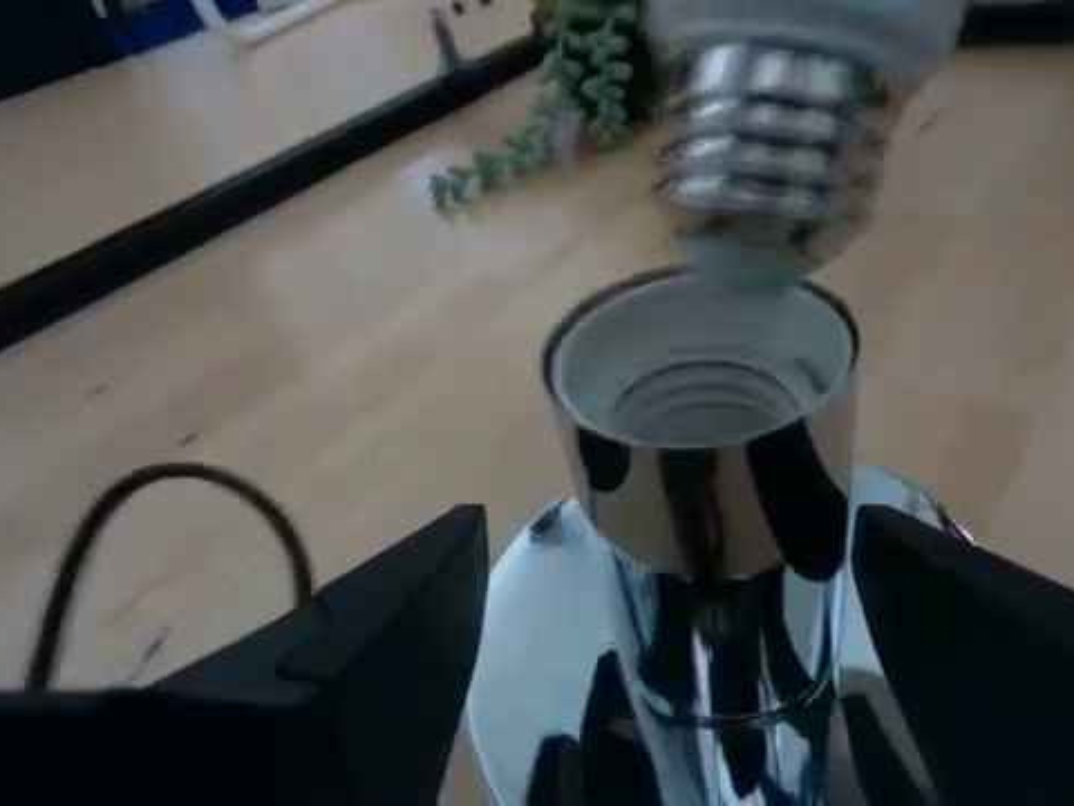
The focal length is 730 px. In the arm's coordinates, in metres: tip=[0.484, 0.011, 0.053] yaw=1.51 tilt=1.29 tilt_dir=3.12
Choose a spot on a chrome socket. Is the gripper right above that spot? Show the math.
Chrome socket: at (708, 482)
Spot straight below the gripper: (670, 536)
Gap right in the image ≈ 0.005 m
Gap up in the image ≈ -0.015 m (measured parallel to the ground, though from here the point appears above the landing spot)
Image right, in the arm's axes = (cos(yaw), sin(yaw)) = (cos(1.51), sin(1.51)) = (0.061, 0.998)
Image up, in the arm's axes = (-sin(yaw), cos(yaw)) = (-0.998, 0.061)
Move = gap right · image right + gap up · image up = 0.005 · (0.061, 0.998) + (-0.015) · (-0.998, 0.061) = (0.015, 0.004) m
Goal = tip + move = (0.484, 0.011) + (0.015, 0.004) = (0.499, 0.015) m
Distance to move = √(0.015² + 0.004²) = 0.016 m
Lined up (within 0.02 m)? 0.016 < 0.02, so yes
